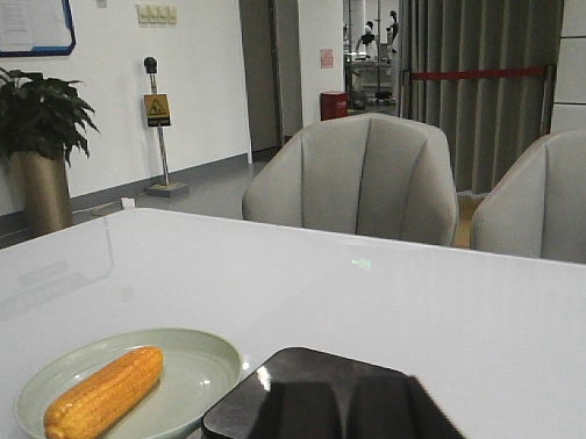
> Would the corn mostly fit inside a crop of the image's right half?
No.
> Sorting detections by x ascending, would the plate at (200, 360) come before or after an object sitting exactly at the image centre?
Before.
